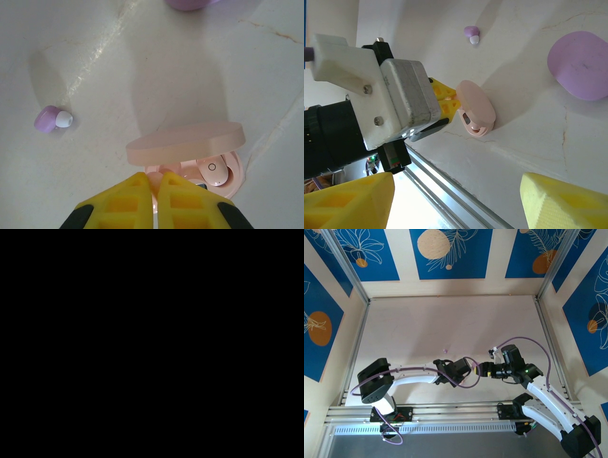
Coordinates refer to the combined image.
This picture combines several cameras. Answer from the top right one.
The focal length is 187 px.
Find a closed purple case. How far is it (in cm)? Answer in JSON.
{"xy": [582, 64], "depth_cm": 14.1}
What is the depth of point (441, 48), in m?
0.301
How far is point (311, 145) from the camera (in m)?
0.137
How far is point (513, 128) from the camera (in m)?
0.212
